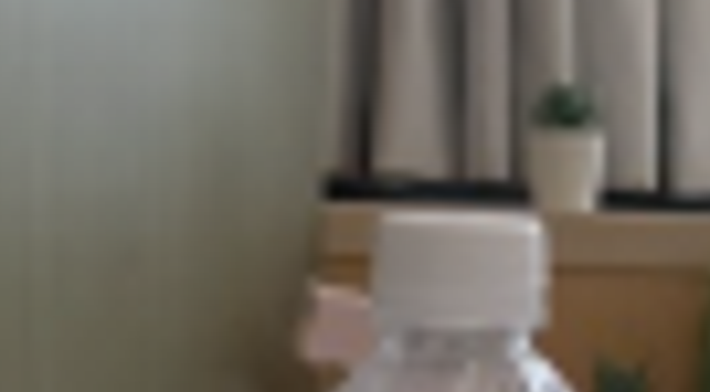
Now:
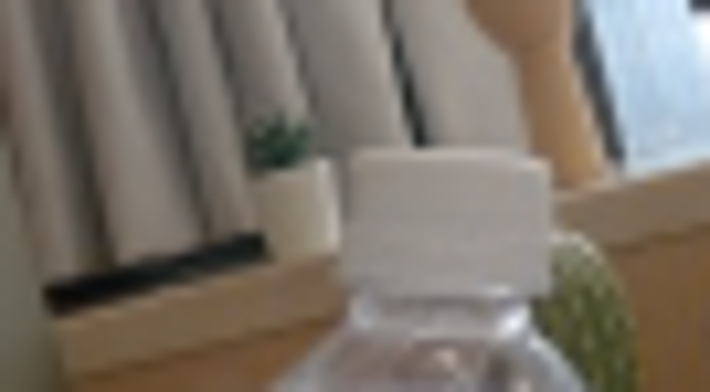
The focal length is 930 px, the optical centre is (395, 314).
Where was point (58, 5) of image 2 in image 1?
out of view
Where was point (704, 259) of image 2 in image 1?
out of view
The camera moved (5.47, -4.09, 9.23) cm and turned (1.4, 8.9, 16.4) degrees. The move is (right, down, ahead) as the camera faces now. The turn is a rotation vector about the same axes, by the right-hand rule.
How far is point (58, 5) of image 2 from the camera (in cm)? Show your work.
In image 1: out of view, so can't triangulate
Depth ≈ 86.1 cm
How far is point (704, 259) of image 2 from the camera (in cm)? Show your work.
In image 1: out of view, so can't triangulate
Depth ≈ 58.4 cm
